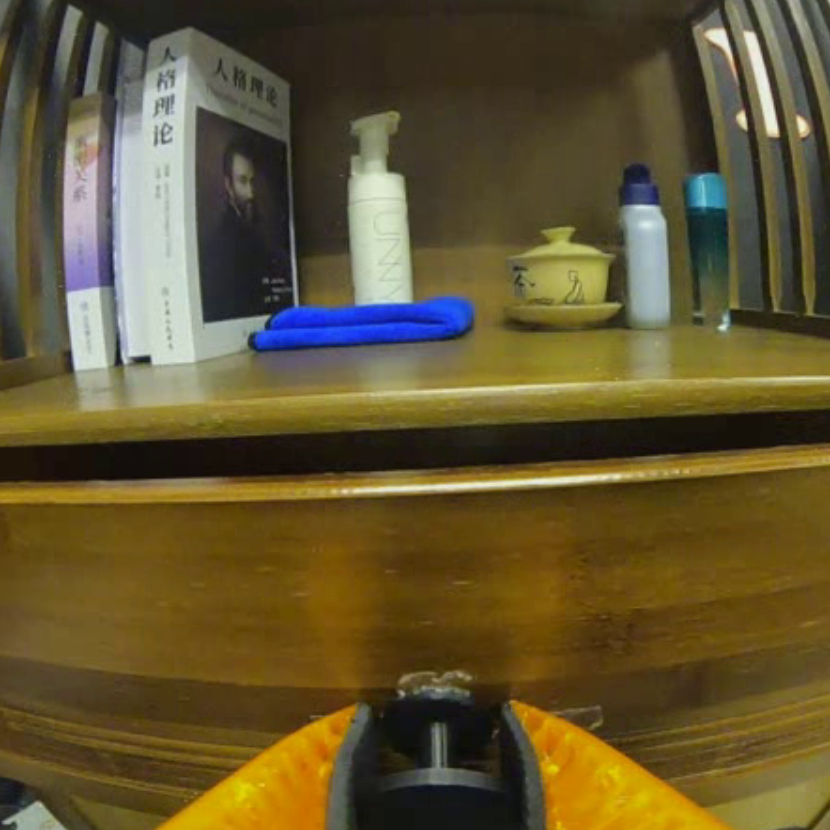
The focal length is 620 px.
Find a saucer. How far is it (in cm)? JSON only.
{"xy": [560, 316], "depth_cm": 41.3}
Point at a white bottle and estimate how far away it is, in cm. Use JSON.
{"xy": [378, 190], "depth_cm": 41.3}
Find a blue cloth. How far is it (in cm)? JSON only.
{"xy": [310, 325], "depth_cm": 40.3}
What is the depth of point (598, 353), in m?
0.28
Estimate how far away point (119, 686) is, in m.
0.15
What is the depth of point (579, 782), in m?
0.10
